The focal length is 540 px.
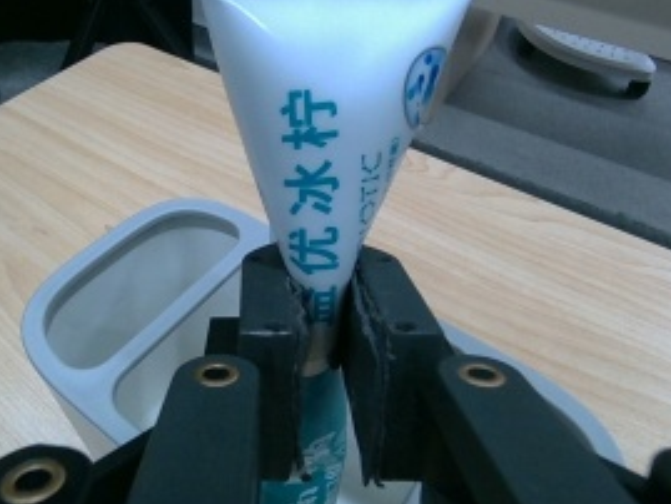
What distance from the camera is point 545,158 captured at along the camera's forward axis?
4.702 feet

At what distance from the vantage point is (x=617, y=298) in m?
0.32

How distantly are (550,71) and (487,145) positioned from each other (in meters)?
0.48

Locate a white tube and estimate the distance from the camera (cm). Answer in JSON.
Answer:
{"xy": [328, 93], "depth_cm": 7.4}

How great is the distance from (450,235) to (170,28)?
1193 millimetres

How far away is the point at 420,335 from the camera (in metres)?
0.08

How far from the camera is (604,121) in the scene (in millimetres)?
1578

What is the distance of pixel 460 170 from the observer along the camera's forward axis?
38.7 centimetres

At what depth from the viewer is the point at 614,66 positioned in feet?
5.33

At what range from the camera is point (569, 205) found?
1.32 meters

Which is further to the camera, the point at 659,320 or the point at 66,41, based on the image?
the point at 66,41

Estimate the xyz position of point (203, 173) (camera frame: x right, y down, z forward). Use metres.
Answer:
(-0.089, -0.053, 0.355)

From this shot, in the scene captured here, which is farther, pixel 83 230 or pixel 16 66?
pixel 16 66

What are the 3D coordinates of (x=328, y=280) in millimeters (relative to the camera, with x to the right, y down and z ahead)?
(-1, 5, 92)

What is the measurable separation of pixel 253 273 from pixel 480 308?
23.4 cm

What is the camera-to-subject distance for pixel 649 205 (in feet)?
4.43

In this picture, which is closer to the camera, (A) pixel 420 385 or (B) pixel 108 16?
(A) pixel 420 385

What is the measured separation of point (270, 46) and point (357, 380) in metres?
0.05

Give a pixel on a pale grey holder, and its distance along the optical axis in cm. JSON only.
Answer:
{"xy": [115, 293], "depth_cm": 16.9}
